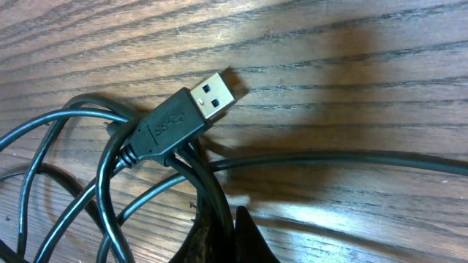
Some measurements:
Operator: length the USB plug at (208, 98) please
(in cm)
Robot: 4.9 centimetres end to end.
